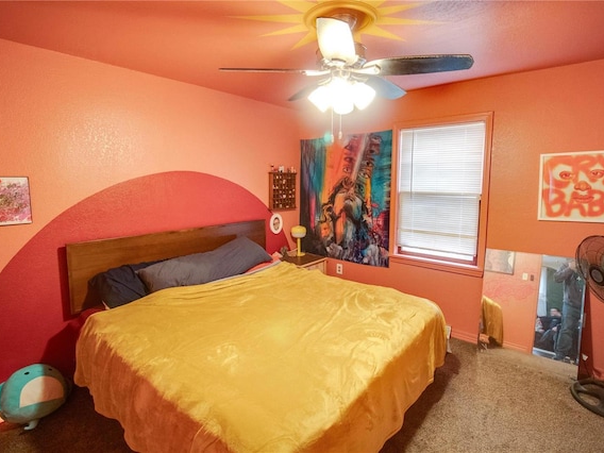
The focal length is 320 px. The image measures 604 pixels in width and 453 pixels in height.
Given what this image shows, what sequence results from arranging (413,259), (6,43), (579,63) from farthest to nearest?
(413,259) → (579,63) → (6,43)

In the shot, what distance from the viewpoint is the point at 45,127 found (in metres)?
2.20

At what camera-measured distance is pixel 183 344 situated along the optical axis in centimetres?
178

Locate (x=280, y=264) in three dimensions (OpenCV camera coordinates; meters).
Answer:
(-0.22, 0.38, 3.22)

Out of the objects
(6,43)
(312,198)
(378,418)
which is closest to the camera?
(378,418)

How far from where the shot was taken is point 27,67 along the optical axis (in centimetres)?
209

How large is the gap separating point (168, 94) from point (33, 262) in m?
1.70

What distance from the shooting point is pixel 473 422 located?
207 centimetres

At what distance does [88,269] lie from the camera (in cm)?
241

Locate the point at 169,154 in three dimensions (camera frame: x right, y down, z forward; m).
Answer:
(-1.20, -0.65, 2.89)

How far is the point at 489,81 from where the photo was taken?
9.34 ft

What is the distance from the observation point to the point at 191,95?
9.79 feet

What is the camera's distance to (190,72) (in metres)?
2.64

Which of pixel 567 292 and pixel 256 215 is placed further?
pixel 256 215

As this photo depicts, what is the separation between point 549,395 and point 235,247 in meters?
2.78

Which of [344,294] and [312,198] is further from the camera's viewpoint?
[312,198]

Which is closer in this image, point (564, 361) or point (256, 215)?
point (564, 361)

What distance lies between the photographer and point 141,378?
1.55m

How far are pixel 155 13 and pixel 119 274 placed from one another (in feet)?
5.92

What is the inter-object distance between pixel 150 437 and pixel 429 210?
9.84 ft

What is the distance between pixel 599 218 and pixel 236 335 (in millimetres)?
2829

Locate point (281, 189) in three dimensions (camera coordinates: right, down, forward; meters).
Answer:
(-0.26, -0.45, 3.94)

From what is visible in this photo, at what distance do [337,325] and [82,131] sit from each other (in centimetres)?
232
